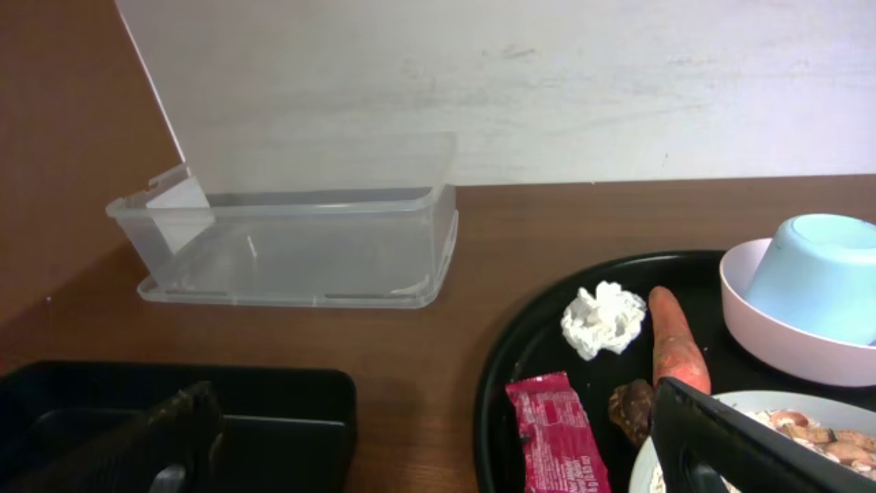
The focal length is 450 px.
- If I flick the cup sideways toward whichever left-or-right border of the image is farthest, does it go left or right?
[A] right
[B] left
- B
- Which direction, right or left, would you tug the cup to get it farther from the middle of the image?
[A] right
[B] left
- A
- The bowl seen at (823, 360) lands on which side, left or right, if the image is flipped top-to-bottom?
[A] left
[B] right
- B
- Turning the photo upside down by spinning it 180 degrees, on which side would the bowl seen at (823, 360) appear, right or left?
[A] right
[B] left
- B
